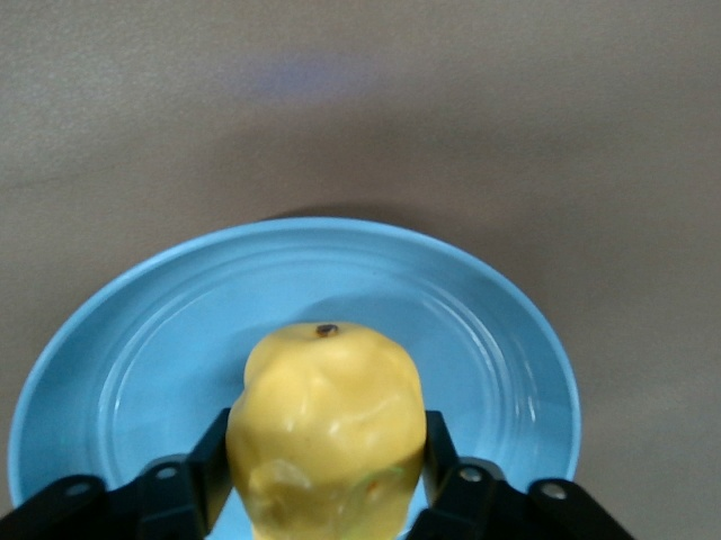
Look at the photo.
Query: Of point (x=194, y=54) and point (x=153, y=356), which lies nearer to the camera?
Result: Point (x=194, y=54)
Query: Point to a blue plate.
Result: (x=484, y=327)
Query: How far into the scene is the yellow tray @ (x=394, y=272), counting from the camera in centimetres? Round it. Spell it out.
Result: No yellow tray in view
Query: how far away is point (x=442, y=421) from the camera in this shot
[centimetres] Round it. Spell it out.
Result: Fourteen centimetres
